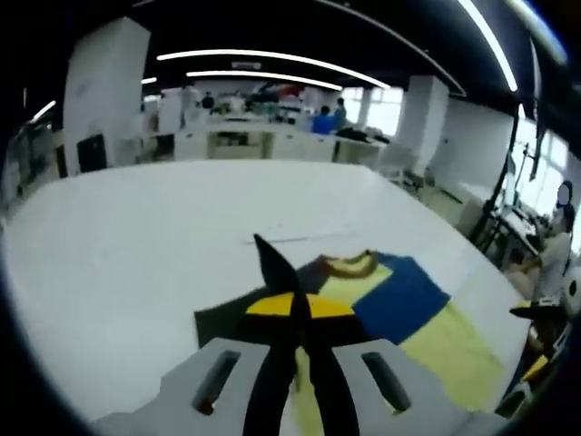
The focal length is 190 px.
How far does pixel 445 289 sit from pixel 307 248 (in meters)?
0.332

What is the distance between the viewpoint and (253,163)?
32.84 inches

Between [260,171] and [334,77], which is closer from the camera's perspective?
[260,171]

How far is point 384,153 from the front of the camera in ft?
7.172

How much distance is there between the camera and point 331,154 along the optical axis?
239.9 cm

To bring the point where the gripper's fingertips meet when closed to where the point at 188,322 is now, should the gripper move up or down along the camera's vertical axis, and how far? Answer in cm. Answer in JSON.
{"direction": "down", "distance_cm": 10.1}

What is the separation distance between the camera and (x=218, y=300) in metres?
0.253

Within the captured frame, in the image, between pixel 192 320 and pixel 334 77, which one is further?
pixel 334 77

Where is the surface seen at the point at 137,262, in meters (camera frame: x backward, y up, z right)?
(-0.266, -0.093, -0.308)

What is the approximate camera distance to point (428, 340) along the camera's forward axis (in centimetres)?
20.9

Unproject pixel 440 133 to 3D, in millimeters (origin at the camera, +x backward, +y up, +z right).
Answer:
(-3265, 1852, 3286)

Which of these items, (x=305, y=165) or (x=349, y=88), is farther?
(x=349, y=88)

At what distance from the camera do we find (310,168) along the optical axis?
34.75 inches

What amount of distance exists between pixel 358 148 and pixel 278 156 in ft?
5.082

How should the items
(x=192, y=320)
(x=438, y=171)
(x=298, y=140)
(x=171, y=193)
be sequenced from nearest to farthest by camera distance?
(x=192, y=320) → (x=171, y=193) → (x=298, y=140) → (x=438, y=171)

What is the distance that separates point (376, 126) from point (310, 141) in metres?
3.593

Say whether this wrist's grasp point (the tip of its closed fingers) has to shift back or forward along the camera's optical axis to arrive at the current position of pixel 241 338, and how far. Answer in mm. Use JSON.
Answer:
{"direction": "back", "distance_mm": 62}

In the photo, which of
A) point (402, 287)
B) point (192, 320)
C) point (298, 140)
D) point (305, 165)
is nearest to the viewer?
point (192, 320)

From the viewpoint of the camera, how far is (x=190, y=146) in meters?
1.768

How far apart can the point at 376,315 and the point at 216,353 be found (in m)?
0.279

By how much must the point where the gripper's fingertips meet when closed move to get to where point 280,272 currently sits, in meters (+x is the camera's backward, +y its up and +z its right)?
(-0.011, 0.008, -0.010)

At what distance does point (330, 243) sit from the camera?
41.7 cm

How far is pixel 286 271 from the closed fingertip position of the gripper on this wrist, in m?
0.014

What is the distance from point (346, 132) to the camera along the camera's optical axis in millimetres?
2490

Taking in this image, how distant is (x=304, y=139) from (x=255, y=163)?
1520 mm

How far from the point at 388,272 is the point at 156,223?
0.533 metres

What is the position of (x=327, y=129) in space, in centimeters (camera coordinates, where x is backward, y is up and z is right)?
(-237.3, 111.3, 38.6)
